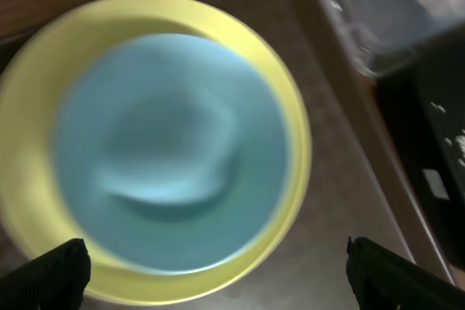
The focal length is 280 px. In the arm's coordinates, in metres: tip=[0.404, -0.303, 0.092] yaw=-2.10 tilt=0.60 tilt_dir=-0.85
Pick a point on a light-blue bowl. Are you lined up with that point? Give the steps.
Light-blue bowl: at (172, 154)
Spot straight below the gripper: (185, 222)
Gap right in the picture ≈ -0.009 m
Gap up in the picture ≈ 0.043 m
Picture right, in the arm's axes = (cos(yaw), sin(yaw)) = (cos(-2.10), sin(-2.10)) = (-0.505, -0.863)
Picture up, in the arm's axes = (-sin(yaw), cos(yaw)) = (0.863, -0.505)
Move = gap right · picture right + gap up · picture up = -0.009 · (-0.505, -0.863) + 0.043 · (0.863, -0.505) = (0.042, -0.014) m
Goal = tip + move = (0.404, -0.303) + (0.042, -0.014) = (0.446, -0.317) m
Distance to move = √(0.042² + (-0.014)²) = 0.044 m
Lined up (within 0.02 m)? 0.044 ≥ 0.02, so no
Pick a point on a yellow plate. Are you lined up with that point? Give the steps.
Yellow plate: at (57, 55)
Spot straight below the gripper: (185, 222)
Gap right in the picture ≈ -0.078 m
Gap up in the picture ≈ 0.098 m
Picture right, in the arm's axes = (cos(yaw), sin(yaw)) = (cos(-2.10), sin(-2.10)) = (-0.505, -0.863)
Picture up, in the arm's axes = (-sin(yaw), cos(yaw)) = (0.863, -0.505)
Move = gap right · picture right + gap up · picture up = -0.078 · (-0.505, -0.863) + 0.098 · (0.863, -0.505) = (0.124, 0.018) m
Goal = tip + move = (0.404, -0.303) + (0.124, 0.018) = (0.528, -0.285) m
Distance to move = √(0.124² + 0.018²) = 0.125 m
Lined up (within 0.02 m)? 0.125 ≥ 0.02, so no
